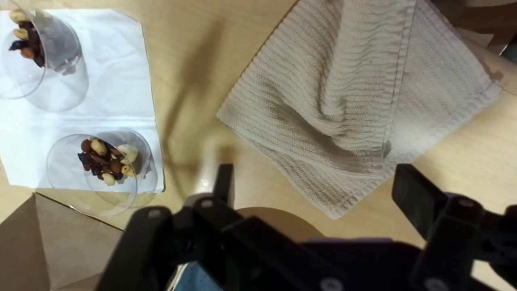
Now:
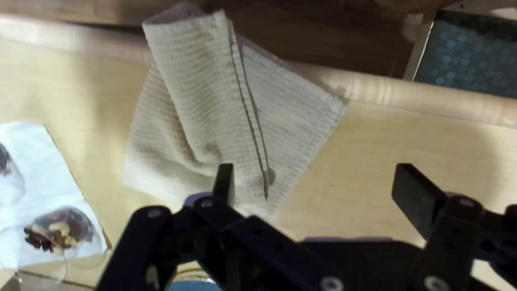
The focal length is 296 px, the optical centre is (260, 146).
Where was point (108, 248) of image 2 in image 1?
[163, 190]
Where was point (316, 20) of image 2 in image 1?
hidden
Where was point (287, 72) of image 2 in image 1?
[454, 41]
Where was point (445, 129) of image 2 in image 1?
out of view
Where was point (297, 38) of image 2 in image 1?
hidden
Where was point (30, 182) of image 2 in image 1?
[95, 89]
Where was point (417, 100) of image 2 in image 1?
out of view
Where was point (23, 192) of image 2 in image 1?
[81, 100]
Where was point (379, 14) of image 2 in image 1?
hidden
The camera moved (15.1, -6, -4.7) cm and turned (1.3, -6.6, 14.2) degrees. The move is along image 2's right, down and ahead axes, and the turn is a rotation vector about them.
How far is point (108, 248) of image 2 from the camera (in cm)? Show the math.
Match in image 1: (163, 190)
Lens distortion: small
With the camera's turn undone = (163, 190) rotated by (-1.3, 6.6, -14.2) degrees = (213, 213)
Shift in x = 213 - 108 = 105 px
Pixels from centre = 213 - 260 = -47 px
Depth = (focal length × move right - pixels from centre × move ahead) / shift = (296 × 15.1 - (-47) × (-4.7)) / 105 = (4469.6 - 220.9) / 105 = 4248.7 / 105 = 40.5 cm
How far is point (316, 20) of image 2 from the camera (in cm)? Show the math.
Match in image 1: hidden, so can't triangulate
Depth by eye ≈ 101.5 cm
